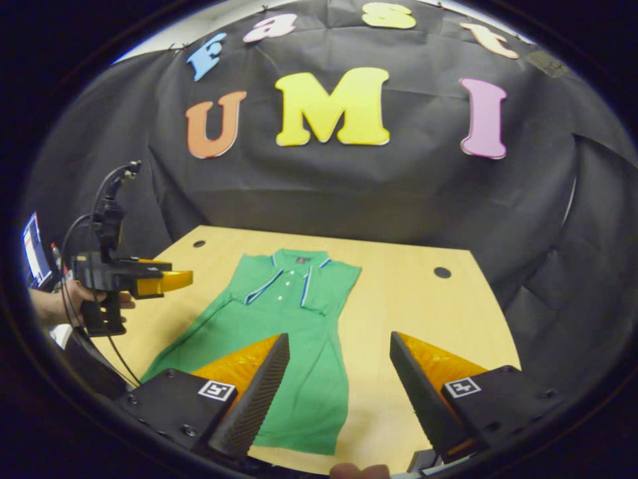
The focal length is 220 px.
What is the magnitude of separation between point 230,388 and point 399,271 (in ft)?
1.857

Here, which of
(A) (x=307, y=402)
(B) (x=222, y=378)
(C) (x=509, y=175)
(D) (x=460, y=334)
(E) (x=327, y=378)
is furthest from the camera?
(C) (x=509, y=175)

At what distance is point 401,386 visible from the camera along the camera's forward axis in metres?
0.258

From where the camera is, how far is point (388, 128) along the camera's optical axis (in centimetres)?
51.5

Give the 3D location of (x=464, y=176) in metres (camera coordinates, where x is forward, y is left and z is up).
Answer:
(0.510, -0.438, 0.224)

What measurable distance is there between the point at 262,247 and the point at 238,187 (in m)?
0.275

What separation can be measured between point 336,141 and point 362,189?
19.1 centimetres

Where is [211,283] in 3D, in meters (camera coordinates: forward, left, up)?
(0.539, 0.311, -0.139)

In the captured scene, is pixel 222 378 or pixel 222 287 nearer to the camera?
pixel 222 378

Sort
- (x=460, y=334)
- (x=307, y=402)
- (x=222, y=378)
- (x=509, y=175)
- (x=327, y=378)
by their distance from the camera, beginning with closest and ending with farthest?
1. (x=222, y=378)
2. (x=307, y=402)
3. (x=327, y=378)
4. (x=460, y=334)
5. (x=509, y=175)

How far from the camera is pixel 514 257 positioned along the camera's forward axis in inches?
22.18

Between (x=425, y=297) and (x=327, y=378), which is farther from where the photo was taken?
(x=425, y=297)

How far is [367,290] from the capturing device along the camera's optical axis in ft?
1.656

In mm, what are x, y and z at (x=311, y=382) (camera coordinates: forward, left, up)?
(285, 19, -277)

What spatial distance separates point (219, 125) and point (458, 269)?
1004mm

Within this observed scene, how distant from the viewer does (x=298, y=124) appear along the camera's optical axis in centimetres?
57.8

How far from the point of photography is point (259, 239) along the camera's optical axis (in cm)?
77.0

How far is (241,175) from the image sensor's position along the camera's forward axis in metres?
0.714

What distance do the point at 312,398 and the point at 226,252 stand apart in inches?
23.26

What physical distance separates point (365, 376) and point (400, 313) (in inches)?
7.42

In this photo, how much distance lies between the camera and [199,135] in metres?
0.655

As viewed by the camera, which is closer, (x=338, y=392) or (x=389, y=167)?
(x=338, y=392)

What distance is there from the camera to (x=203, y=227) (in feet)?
2.977
